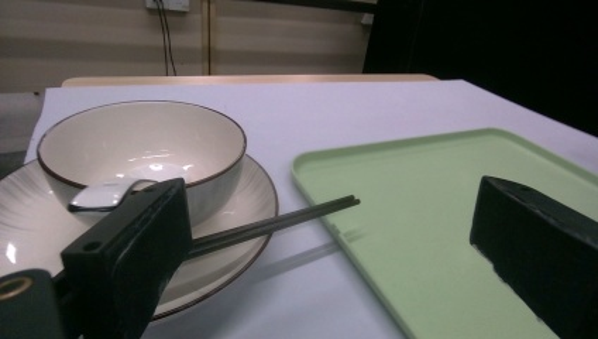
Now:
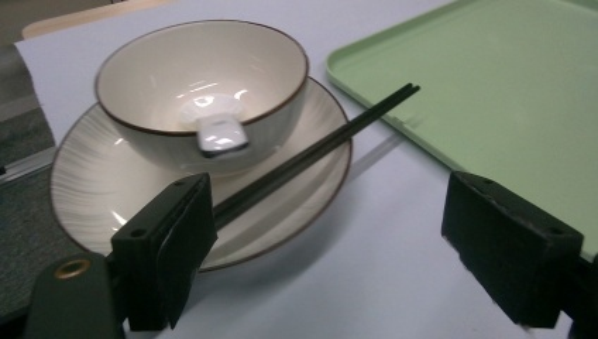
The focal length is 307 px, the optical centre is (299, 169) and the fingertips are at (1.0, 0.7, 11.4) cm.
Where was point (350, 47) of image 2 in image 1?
[320, 153]
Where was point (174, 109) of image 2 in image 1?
[123, 170]
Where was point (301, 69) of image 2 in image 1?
[239, 148]
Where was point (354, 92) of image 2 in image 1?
[308, 194]
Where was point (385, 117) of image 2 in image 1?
[327, 223]
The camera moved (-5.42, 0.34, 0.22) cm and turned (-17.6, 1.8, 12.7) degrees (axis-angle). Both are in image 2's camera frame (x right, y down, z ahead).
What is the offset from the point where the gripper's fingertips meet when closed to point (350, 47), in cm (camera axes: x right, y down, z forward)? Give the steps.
In image 1: (320, 153)
Lens distortion: small
Corrected for the turn = (320, 153) rotated by (17.6, -1.8, -12.7) degrees = (296, 51)
Shift in x = 296 - 350 = -54 px
Pixels from centre = 296 - 299 = -3 px
Depth = (focal length · move right - pixels from centre · move ahead) / shift = (307 · (-5.42) - (-3) · 0.22) / (-54) = (-1663.94 - (-0.66)) / (-54) = -1663.28 / (-54) = 30.8 cm
Right of the camera = (x - centre x) · depth / focal length = (350 - 299) · 30.8 / 307 = 5.1 cm
Down from the camera = (y - centre y) · depth / focal length = (47 - 169) · 30.8 / 307 = -12.2 cm
Offset = (right, down, depth) - fingertips = (5.1, -12.2, 30.8) - (1.0, 0.7, 11.4) = (4.1, -12.9, 19.4) cm
Would the fingertips close on that exact spot? no
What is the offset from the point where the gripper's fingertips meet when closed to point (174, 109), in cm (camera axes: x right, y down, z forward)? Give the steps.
In image 1: (123, 170)
Lens distortion: small
Corrected for the turn = (123, 170) rotated by (17.6, -1.8, -12.7) degrees = (99, 115)
Shift in x = 99 - 174 = -75 px
Pixels from centre = 99 - 299 = -200 px
Depth = (focal length · move right - pixels from centre · move ahead) / shift = (307 · (-5.42) - (-200) · 0.22) / (-75) = (-1663.94 - (-44)) / (-75) = -1619.94 / (-75) = 21.6 cm
Right of the camera = (x - centre x) · depth / focal length = (174 - 299) · 21.6 / 307 = -8.8 cm
Down from the camera = (y - centre y) · depth / focal length = (109 - 169) · 21.6 / 307 = -4.2 cm
Offset = (right, down, depth) - fingertips = (-8.8, -4.2, 21.6) - (1.0, 0.7, 11.4) = (-9.8, -4.9, 10.2) cm
Would the fingertips close on that exact spot? no
